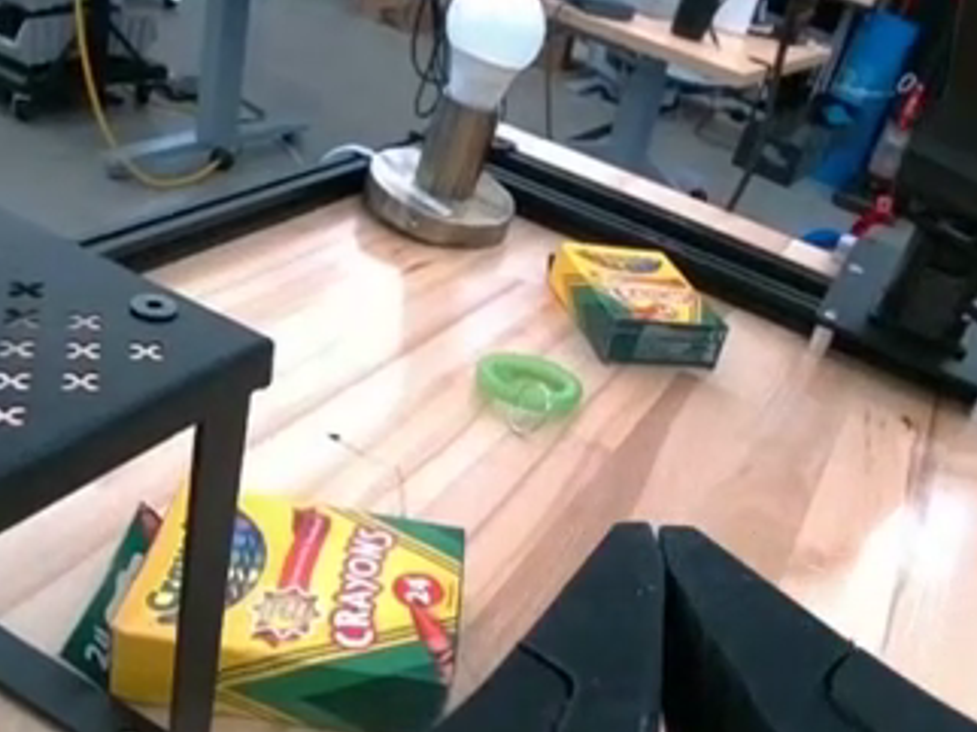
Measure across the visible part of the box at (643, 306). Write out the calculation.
Actual size ≈ 9.1 cm
Endpoints: (559, 299), (716, 313)
Size in the image = √((716 − 559)² + (313 − 299)²) = 158 px
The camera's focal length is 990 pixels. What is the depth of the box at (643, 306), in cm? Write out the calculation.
Distance from the camera = focal length × actual size / size in the image = 990 × 9.1 / 158 = 57.0 cm
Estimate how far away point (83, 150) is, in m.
2.57
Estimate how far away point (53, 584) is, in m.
0.31
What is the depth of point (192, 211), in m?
0.53
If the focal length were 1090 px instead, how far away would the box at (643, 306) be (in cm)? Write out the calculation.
Distance from the camera = focal length × actual size / size in the image = 1090 × 9.1 / 158 = 62.8 cm
